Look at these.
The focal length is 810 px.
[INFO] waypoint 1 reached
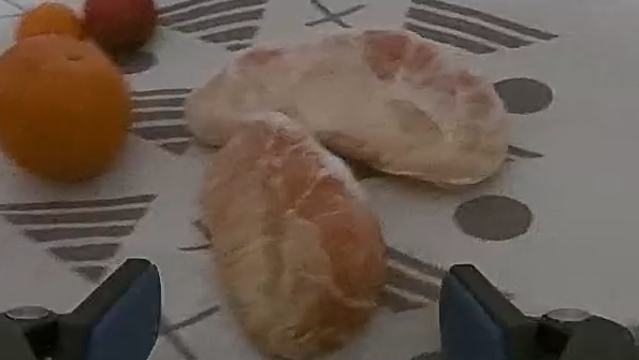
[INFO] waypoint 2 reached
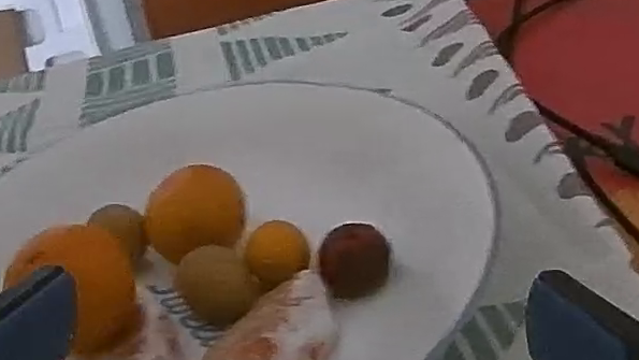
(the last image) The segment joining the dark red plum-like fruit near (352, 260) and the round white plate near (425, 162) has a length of 4.7 centimeters.
